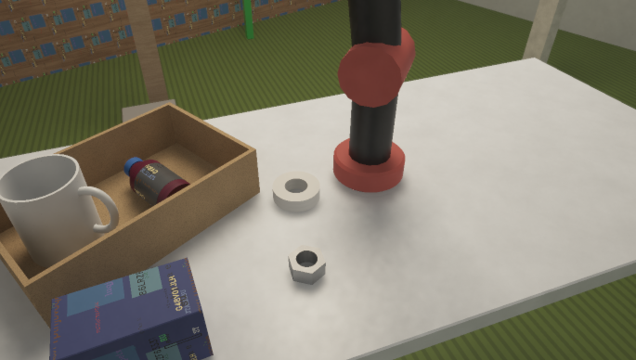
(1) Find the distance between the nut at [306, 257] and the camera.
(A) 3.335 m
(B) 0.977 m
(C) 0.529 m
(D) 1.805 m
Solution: C
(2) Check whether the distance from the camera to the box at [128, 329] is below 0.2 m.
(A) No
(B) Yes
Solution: A
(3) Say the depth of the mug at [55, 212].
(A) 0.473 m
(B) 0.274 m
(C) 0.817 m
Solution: A
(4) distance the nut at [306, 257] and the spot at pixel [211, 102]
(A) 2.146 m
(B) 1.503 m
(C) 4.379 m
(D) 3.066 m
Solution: A
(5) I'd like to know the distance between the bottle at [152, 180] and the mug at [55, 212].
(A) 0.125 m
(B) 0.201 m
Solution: A
